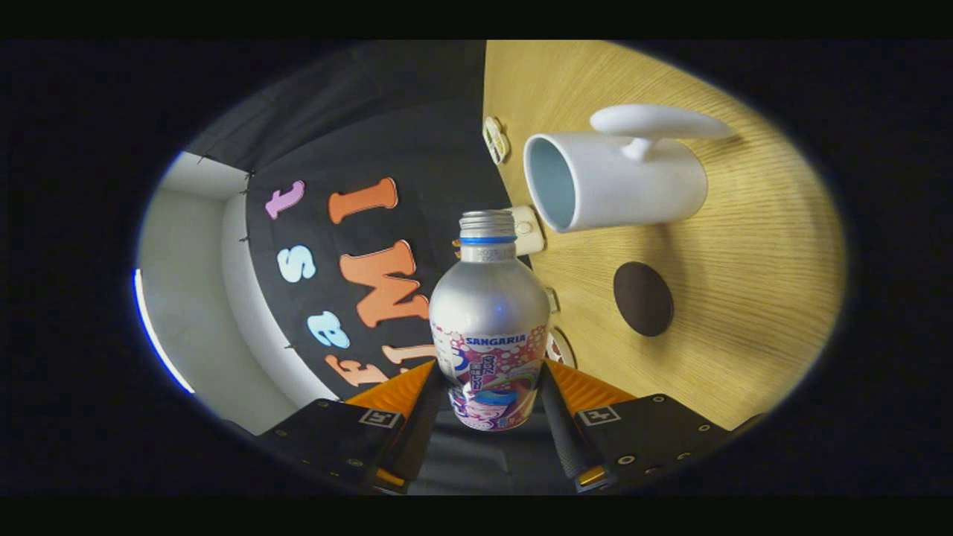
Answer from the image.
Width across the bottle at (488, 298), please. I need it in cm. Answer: 5.5 centimetres.
